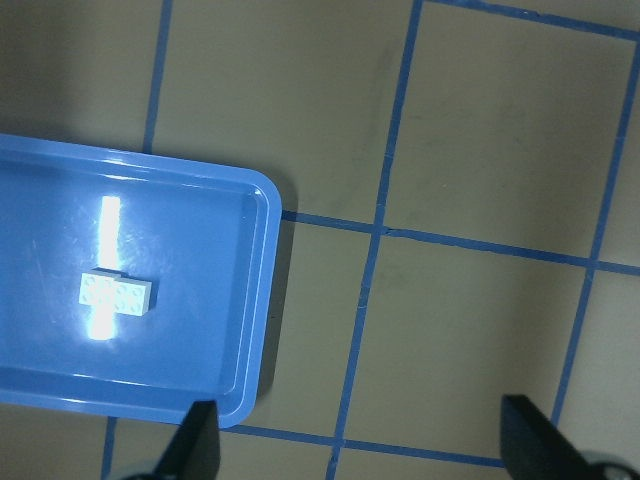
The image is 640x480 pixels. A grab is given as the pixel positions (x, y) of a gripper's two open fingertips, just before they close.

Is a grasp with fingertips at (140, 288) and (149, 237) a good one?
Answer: No

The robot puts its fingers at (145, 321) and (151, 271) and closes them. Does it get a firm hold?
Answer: Yes

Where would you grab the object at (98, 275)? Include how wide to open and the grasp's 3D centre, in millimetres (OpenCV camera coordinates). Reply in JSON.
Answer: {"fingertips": [[115, 316], [122, 264]], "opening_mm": 56, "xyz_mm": [-208, 51, 478]}

